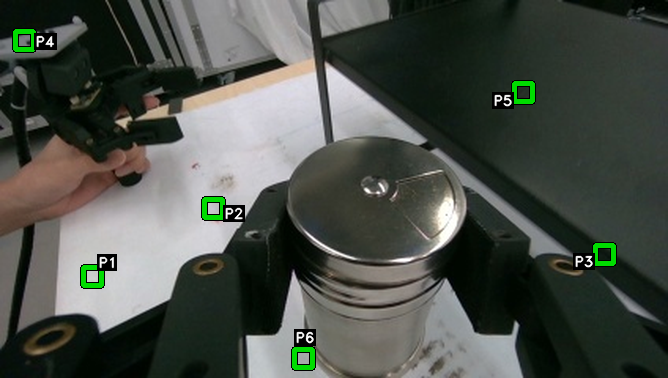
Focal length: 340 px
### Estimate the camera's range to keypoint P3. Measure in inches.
Close to 4.7 inches.

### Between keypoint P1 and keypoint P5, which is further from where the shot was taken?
Keypoint P1, I'd say.

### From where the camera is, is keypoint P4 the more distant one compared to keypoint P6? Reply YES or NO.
YES

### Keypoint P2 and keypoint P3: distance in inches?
About 12.5 inches, straight-line.

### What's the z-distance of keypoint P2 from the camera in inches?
Looks like 13.8 inches.

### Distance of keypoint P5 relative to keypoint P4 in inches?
Looks like 14.8 inches.

